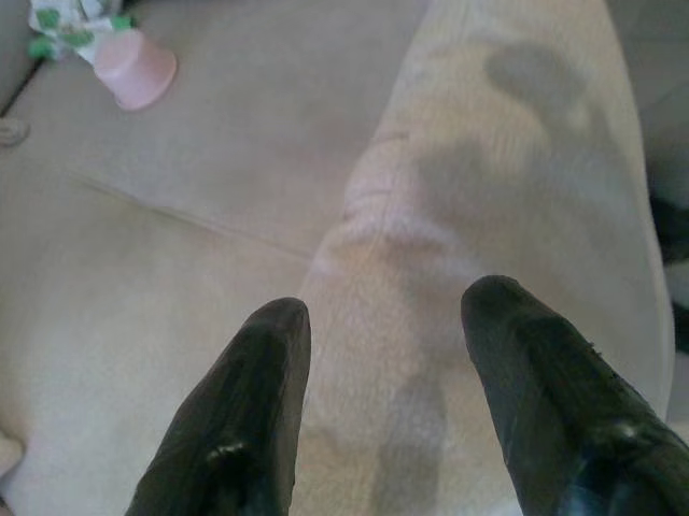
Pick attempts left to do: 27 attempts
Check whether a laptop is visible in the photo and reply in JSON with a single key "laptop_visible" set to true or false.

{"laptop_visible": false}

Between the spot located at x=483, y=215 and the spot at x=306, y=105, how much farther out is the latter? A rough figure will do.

9 in

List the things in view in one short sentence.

A pink cup-shaped object, a white and green item, a beige upholstered surface and two dark gripper fingers are in view.

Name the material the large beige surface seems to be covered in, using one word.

Fabric

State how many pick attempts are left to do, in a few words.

27 attempts left.

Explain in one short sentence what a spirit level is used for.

A spirit level is used to check whether a surface is perfectly horizontal or vertical.

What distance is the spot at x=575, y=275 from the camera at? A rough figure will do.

6 in

